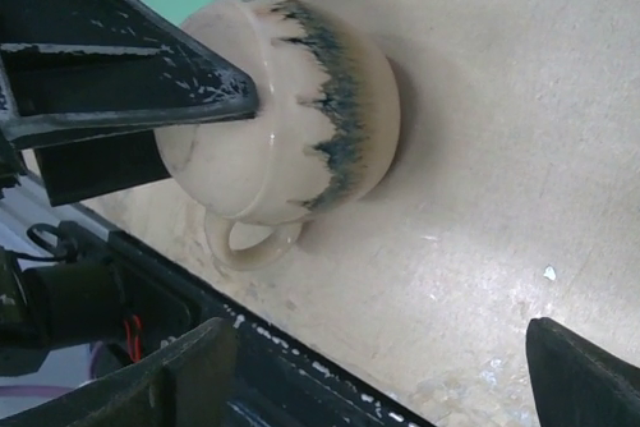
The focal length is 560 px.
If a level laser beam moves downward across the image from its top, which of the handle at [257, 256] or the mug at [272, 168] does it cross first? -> the mug
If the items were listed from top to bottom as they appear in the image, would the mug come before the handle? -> yes
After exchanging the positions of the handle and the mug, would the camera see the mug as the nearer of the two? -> no
